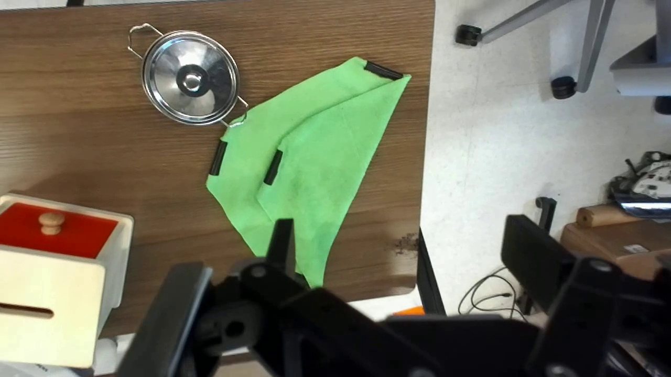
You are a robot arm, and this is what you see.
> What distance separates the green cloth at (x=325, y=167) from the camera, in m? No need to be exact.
0.50 m
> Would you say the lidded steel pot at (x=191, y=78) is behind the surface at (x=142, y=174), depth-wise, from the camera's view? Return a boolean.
false
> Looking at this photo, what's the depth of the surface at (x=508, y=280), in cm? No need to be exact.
145 cm
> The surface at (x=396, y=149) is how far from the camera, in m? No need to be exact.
0.52 m
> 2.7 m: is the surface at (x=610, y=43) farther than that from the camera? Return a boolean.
false
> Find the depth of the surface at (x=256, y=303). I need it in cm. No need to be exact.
11 cm
